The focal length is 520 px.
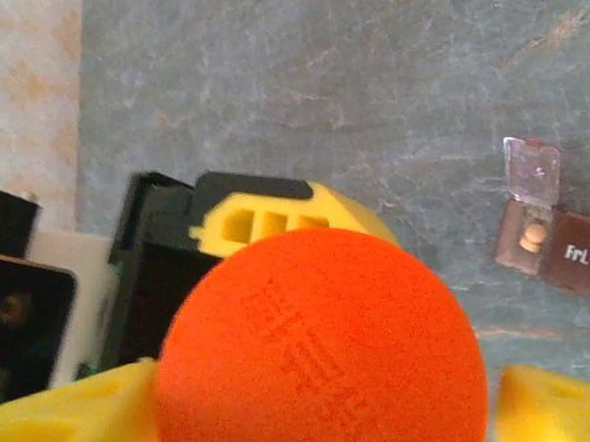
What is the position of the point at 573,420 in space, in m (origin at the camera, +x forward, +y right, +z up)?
(0.069, 0.038, -0.027)

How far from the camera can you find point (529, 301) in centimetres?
29.3

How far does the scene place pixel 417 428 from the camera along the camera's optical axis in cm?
7.5

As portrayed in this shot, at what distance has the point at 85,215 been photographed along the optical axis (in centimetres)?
64.8

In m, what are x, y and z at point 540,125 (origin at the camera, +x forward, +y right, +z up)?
(0.278, 0.136, 0.053)

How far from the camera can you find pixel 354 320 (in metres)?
0.078

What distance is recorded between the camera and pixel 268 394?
0.077m

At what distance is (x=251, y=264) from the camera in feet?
0.270

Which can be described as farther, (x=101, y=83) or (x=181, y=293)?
(x=101, y=83)

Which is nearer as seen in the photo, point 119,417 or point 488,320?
point 119,417

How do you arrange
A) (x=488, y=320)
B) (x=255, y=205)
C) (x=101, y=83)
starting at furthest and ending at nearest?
1. (x=101, y=83)
2. (x=488, y=320)
3. (x=255, y=205)

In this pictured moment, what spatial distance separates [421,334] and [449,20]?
0.280 m

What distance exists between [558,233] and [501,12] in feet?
0.429

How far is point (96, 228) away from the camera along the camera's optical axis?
0.632m

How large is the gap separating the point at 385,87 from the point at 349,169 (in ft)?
0.209

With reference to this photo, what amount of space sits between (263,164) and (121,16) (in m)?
0.264

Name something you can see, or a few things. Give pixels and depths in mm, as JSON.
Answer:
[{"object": "orange pill", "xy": [532, 237], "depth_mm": 275}, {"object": "cap", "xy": [321, 372], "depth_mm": 77}]

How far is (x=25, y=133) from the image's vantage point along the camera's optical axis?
680 millimetres
